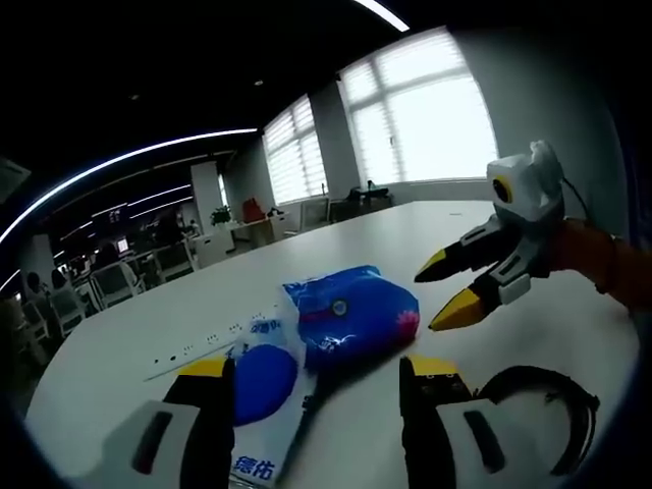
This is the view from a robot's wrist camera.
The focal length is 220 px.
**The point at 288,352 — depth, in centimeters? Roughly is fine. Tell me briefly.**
Looks like 22 centimetres.

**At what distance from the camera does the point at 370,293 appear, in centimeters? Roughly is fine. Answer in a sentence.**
The point at 370,293 sits about 22 centimetres away.

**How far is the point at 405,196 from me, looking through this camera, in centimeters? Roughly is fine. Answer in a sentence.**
Its depth is about 216 centimetres.

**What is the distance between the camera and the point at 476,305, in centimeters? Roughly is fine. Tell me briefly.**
Looks like 14 centimetres.

